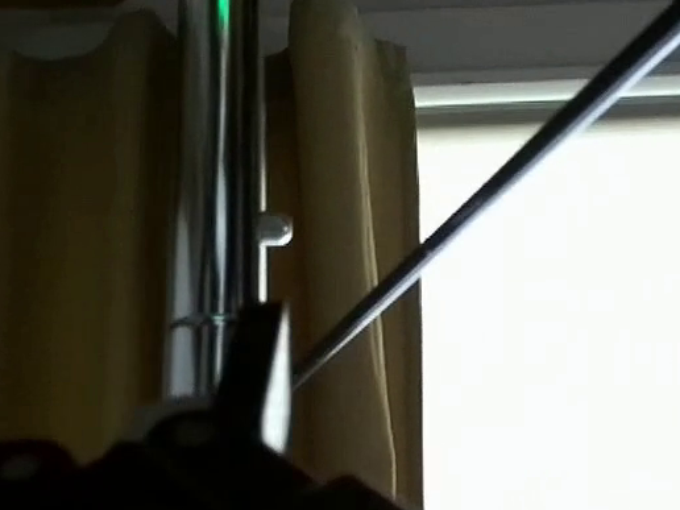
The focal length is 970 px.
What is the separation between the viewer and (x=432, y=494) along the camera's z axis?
1.162m

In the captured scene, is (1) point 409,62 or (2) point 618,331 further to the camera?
(1) point 409,62

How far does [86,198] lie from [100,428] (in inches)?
12.33

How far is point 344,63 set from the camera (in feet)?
4.170

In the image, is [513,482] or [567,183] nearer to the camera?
[513,482]

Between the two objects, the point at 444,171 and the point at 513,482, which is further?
the point at 444,171

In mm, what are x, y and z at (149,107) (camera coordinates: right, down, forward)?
(-256, -200, 1308)

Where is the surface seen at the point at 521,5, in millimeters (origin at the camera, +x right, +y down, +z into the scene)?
(283, -389, 1490)

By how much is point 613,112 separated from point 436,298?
1.274 feet

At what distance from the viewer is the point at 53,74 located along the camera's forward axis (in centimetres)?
136.9

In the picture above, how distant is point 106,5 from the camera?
4.283ft

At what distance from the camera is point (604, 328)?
124.5 centimetres

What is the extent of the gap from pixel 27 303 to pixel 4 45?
0.447 metres

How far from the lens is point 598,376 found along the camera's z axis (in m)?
1.218

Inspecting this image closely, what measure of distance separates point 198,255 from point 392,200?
100.3 cm

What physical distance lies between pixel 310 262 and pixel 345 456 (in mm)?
247

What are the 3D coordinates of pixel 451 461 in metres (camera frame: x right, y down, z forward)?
(0.136, 0.251, 1.179)

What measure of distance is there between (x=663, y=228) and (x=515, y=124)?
0.251 metres

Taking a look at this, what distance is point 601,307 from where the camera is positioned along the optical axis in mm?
1258

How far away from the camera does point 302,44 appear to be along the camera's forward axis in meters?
1.292

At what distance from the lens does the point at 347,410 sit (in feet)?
3.524
